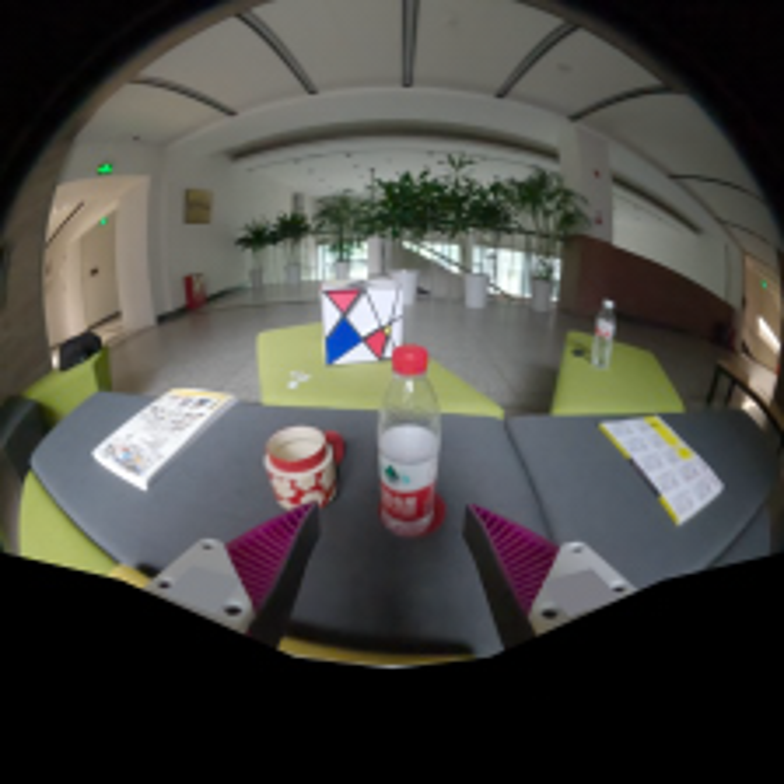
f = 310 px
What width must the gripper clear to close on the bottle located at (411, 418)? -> Approximately 5.8 cm.
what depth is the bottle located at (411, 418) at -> Approximately 27.8 cm.
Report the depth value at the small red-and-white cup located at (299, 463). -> Approximately 34.9 cm.
